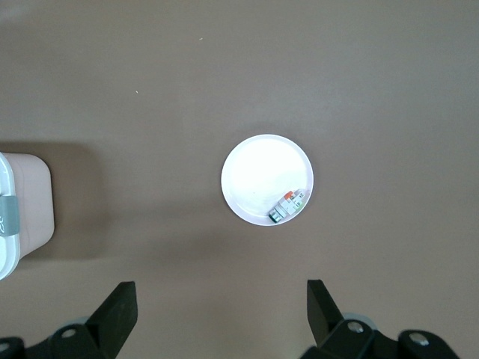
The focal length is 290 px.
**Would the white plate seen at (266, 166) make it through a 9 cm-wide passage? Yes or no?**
no

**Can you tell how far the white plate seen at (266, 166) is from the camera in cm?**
Estimated at 59.0 cm.

